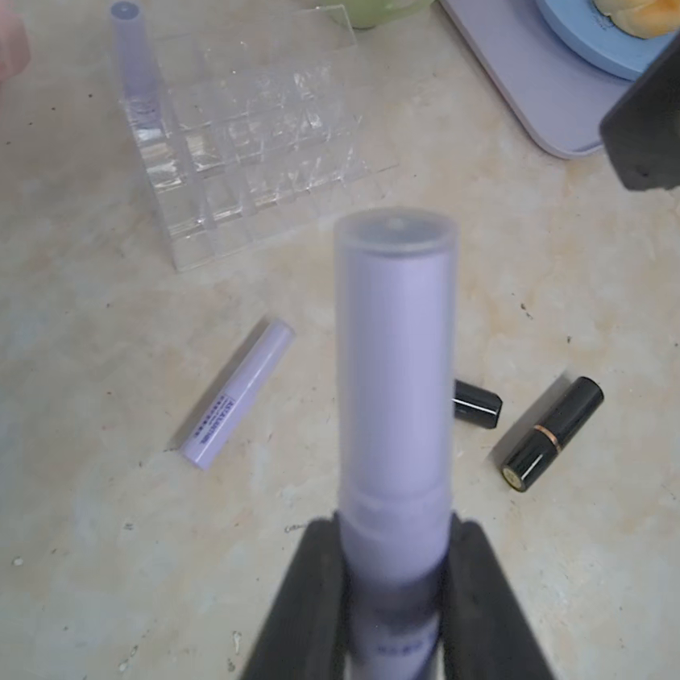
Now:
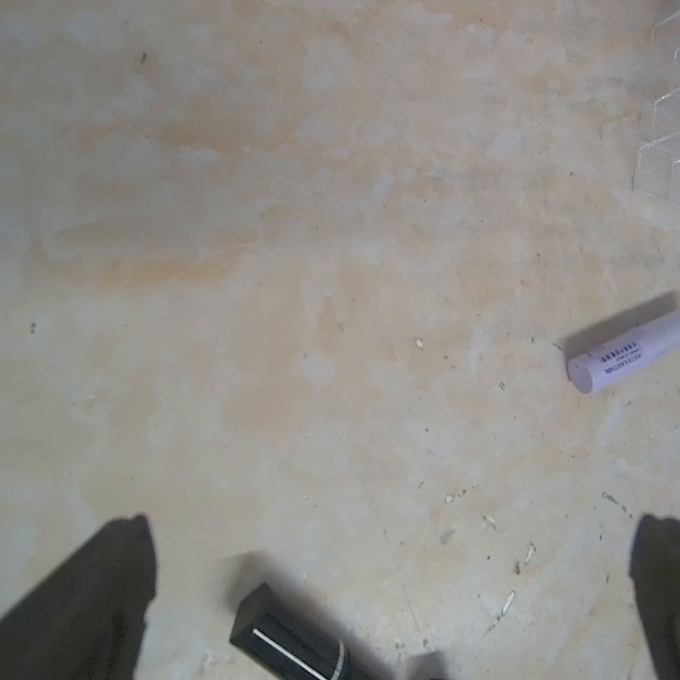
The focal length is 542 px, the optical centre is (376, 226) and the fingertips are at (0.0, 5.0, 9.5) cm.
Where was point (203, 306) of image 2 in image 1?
out of view
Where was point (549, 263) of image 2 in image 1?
[123, 390]
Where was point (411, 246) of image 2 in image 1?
out of view
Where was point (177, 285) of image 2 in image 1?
out of view
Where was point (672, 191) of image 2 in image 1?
[217, 245]
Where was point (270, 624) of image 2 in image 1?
out of view
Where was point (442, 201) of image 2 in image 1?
out of view
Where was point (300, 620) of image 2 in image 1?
out of view
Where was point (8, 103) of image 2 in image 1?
out of view
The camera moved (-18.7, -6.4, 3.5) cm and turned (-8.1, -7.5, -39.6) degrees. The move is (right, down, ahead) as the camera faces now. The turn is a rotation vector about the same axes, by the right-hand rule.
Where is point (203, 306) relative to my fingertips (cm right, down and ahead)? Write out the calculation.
In image 1: out of view, so can't triangulate
Depth by eye ≈ 20.7 cm
Right of the camera ≈ -6.6 cm
Down from the camera ≈ 2.8 cm
From the fingertips = (right, down, depth) − fingertips = (-6.6, 2.8, 20.7) − (0.0, 5.0, 9.5) = (-6.6, -2.2, 11.2) cm
Between the fingers? no
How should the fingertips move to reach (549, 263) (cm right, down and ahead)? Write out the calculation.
In image 1: (123, 390)
Lens distortion: small
Without the rotation = (123, 390) rotated by (8.1, 7.5, 39.6) degrees = (184, 147)
Disparity in x = 184 − 549 = -365 px
Pixels from centre = 184 − 376 = -192 px
Depth = (focal length × move right − pixels from centre × move ahead) / disparity = (542 × (-18.7) − (-192) × 3.5) / (-365) = (-10135.4 − (-672)) / (-365) = -9463.4 / (-365) = 25.9 cm
Right of the camera ≈ 8.2 cm
Down from the camera ≈ 1.6 cm
From the fingertips = (right, down, depth) − fingertips = (8.2, 1.6, 25.9) − (0.0, 5.0, 9.5) = (8.2, -3.4, 16.4) cm
Between the fingers? no
